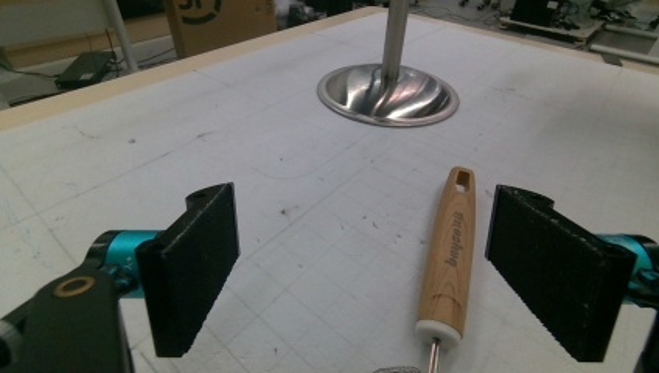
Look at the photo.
the handle seen at (445, 291) grasp width (millimeters) = 23
the handle seen at (445, 291) observed depth (millimeters) = 161
